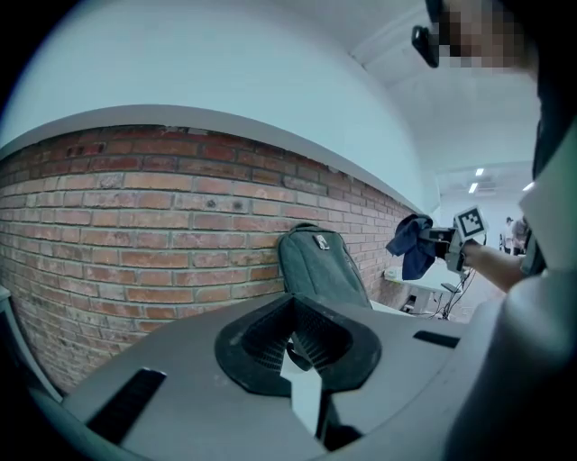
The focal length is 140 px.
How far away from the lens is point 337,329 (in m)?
0.06

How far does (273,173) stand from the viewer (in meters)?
0.49

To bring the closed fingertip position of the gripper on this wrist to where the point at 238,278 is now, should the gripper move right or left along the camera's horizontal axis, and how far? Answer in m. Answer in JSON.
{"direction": "left", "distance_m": 0.181}

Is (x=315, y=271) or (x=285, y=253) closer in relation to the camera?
(x=315, y=271)

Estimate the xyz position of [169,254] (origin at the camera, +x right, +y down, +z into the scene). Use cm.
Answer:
(-35.8, 7.6, 32.1)

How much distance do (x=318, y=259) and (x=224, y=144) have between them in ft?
1.61

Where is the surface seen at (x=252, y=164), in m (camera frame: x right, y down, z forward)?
(-0.132, -0.229, 0.446)

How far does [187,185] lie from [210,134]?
191 mm

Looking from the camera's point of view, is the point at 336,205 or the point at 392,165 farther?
the point at 392,165

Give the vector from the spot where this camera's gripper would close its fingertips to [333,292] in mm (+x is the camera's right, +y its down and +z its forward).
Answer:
(107, 116, 225)

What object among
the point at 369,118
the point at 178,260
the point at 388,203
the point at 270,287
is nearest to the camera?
the point at 178,260

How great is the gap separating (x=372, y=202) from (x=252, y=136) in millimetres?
843

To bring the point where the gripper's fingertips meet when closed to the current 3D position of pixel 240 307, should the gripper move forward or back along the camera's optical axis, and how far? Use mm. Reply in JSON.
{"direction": "back", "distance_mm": 25}

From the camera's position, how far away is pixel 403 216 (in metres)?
1.21

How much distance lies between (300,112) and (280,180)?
25.1 centimetres

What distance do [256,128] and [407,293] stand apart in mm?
2448

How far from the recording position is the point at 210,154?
1.226 ft

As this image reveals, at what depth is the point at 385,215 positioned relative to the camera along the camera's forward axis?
95.9cm

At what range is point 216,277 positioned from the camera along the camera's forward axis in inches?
15.40

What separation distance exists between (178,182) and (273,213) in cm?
33.0

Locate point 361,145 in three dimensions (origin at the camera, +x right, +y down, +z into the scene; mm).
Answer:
(327, -386, 528)

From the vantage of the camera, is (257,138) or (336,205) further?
(336,205)

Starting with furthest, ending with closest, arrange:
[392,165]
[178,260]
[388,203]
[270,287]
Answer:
1. [388,203]
2. [392,165]
3. [270,287]
4. [178,260]

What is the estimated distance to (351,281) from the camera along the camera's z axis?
1.239 ft

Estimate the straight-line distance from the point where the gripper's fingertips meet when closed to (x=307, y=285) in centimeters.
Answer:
24.5

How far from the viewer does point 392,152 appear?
2.399ft

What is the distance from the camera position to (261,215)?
469mm
